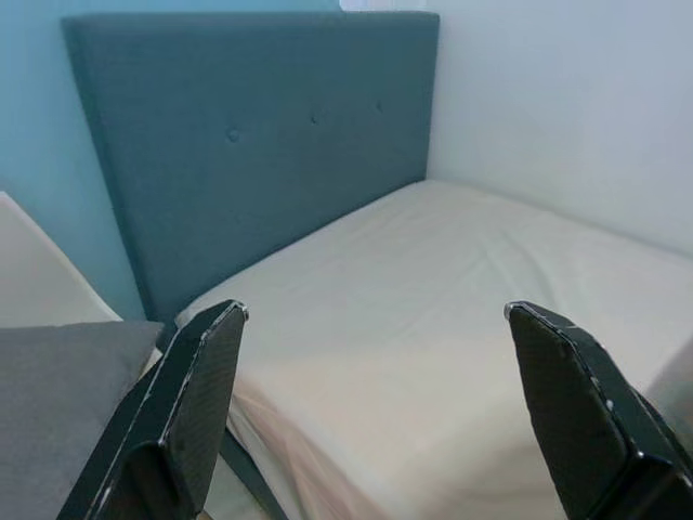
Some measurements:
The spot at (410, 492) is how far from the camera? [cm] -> It's about 53 cm away.
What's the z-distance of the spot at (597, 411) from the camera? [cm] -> I'd say 7 cm.
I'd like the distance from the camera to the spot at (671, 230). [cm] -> Around 91 cm.
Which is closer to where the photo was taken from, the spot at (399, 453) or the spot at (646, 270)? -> The closer one is the spot at (399, 453).
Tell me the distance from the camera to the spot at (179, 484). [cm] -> Approximately 7 cm.
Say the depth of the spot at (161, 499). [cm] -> About 7 cm.
